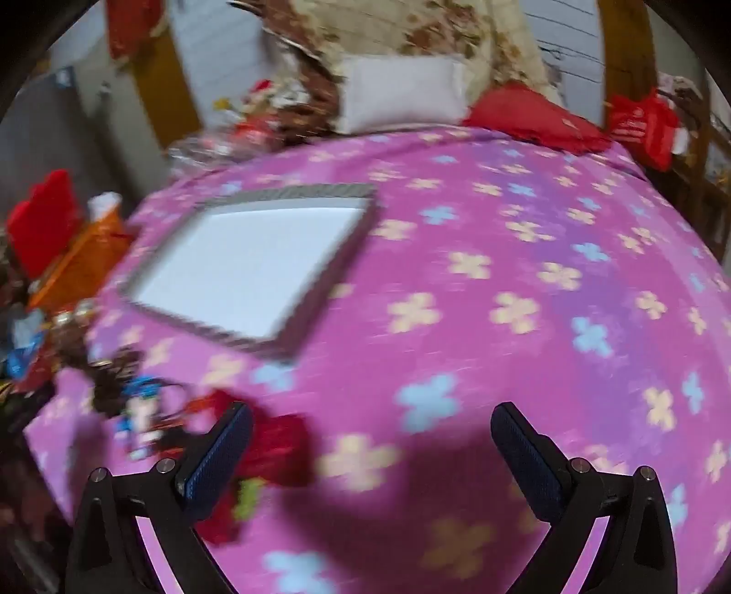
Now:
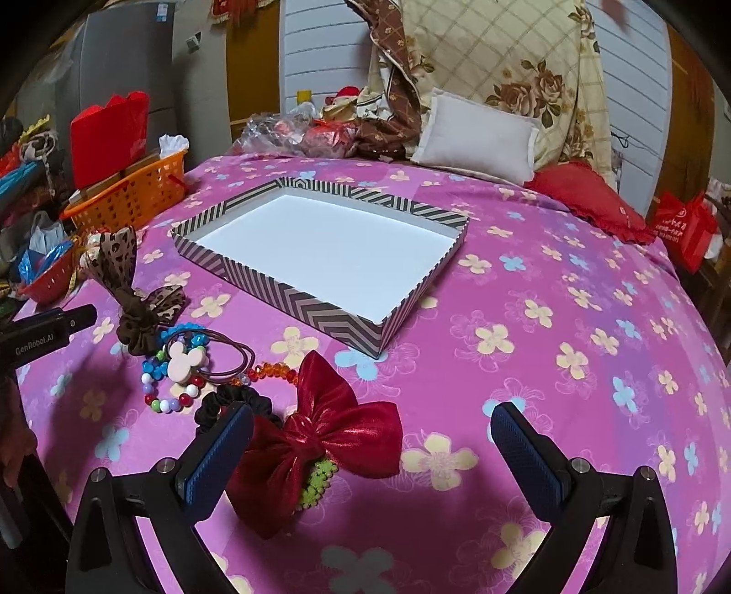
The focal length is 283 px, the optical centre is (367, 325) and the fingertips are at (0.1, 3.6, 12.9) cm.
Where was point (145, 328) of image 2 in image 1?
[110, 394]
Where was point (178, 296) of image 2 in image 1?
[133, 353]
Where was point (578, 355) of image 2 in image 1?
[523, 303]
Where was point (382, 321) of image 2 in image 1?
[274, 335]
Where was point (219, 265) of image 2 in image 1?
[159, 313]
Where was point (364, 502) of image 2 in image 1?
[294, 510]
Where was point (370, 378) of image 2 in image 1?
[281, 390]
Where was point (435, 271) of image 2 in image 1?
[337, 256]
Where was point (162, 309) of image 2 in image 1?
[123, 369]
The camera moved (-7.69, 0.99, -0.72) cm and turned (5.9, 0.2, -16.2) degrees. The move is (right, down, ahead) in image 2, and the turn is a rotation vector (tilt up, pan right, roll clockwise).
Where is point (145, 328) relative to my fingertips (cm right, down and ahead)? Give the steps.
Match in image 1: (110, 394)
Lens distortion: too large to triangulate
Depth by eye ≈ 18.9 cm
Right of the camera ≈ -19.3 cm
Down from the camera ≈ 0.3 cm
Offset = (right, down, depth) - fingertips = (-19.3, 0.3, 18.9) - (0.1, 3.6, 12.9) = (-19.4, -3.3, 6.0) cm
Between the fingers? no
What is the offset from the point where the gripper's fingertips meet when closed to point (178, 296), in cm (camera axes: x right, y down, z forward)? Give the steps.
Match in image 1: (133, 353)
Lens distortion: too large to triangulate
Depth by eye ≈ 24.9 cm
Right of the camera ≈ -20.0 cm
Down from the camera ≈ -3.0 cm
Offset = (right, down, depth) - fingertips = (-20.0, -3.0, 24.9) - (0.1, 3.6, 12.9) = (-20.1, -6.6, 12.0) cm
Between the fingers? no
